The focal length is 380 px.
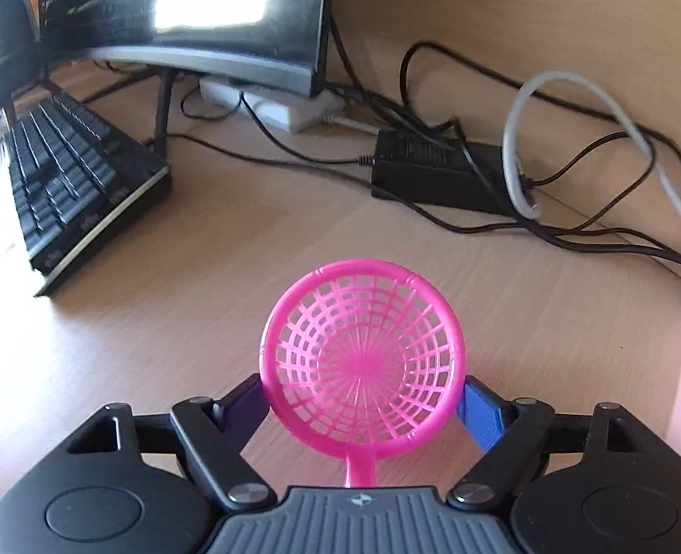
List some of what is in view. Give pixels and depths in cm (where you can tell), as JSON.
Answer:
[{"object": "pink plastic strainer", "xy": [363, 360], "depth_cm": 12.4}, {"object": "monitor", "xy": [192, 12]}, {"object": "white power strip", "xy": [279, 106], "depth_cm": 31.4}, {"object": "black power adapter", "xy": [438, 173], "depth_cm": 24.7}, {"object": "black keyboard", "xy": [74, 186]}]

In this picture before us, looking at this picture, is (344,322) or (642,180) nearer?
(344,322)

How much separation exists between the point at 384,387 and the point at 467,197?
16.7cm

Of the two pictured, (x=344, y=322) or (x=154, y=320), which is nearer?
(x=344, y=322)

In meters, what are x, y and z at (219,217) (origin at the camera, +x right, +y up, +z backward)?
(-0.076, 0.038, -0.238)

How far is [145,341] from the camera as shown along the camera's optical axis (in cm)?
17.7

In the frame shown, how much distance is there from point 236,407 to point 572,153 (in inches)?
11.61

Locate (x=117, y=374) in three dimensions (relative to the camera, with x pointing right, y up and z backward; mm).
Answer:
(-109, -45, -164)

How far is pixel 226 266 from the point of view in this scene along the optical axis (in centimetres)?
20.9

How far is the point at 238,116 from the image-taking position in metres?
0.344

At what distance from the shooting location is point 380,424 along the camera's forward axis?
118mm

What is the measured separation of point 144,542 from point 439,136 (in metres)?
0.277

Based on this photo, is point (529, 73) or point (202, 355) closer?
point (202, 355)

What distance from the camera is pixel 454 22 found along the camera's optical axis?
0.853ft

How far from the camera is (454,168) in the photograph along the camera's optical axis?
24.7 centimetres

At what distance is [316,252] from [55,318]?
6.48 inches

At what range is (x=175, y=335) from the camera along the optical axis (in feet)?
0.586

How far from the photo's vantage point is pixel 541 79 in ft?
0.742
